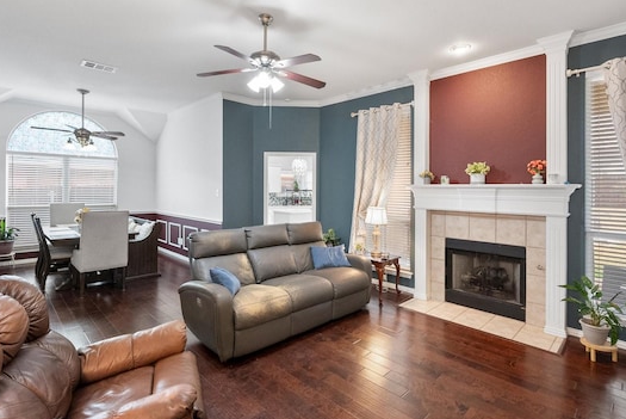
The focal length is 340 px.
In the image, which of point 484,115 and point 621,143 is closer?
point 621,143

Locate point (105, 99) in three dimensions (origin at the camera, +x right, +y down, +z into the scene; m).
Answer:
(-3.85, -2.05, 6.24)

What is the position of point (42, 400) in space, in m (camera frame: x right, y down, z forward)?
(-1.08, 0.76, 1.39)

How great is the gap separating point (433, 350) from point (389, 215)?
7.41ft

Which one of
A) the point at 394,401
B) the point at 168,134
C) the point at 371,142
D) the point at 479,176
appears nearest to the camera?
the point at 394,401

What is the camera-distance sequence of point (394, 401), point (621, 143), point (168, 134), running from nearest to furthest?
point (394, 401) → point (621, 143) → point (168, 134)

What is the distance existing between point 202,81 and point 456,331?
4702 millimetres

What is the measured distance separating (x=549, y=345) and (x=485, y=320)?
0.67 m

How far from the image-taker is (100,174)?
737cm

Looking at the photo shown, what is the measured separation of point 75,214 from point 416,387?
6510mm

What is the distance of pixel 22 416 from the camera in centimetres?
122

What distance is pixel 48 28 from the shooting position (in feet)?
10.9

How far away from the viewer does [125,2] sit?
2.85 meters

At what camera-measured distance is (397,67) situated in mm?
4350

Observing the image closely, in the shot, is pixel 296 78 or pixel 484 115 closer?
pixel 296 78

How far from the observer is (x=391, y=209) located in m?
5.08

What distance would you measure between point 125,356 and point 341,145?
14.8ft

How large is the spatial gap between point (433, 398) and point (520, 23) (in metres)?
3.36

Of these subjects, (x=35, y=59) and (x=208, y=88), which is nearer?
(x=35, y=59)

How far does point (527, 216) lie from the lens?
12.4ft

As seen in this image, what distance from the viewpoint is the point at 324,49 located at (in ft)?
12.4

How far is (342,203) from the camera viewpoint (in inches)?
226

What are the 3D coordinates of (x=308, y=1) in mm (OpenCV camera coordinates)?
(-40, -1745, 2781)
